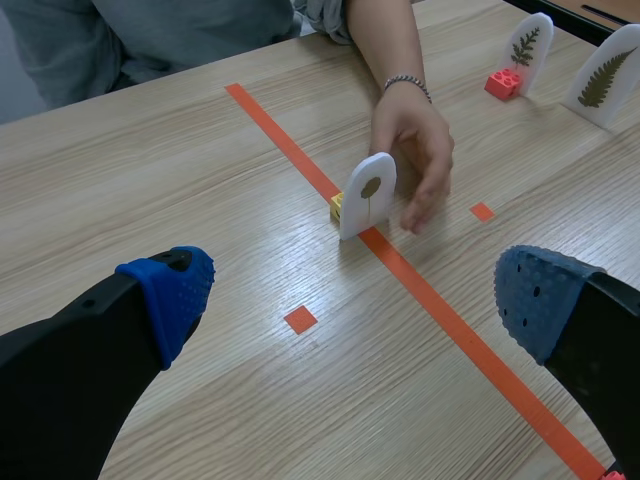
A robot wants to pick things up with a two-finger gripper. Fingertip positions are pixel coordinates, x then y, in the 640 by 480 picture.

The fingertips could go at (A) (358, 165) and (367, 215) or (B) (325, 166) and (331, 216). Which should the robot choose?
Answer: A

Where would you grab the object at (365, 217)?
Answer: [[330, 207], [403, 169]]

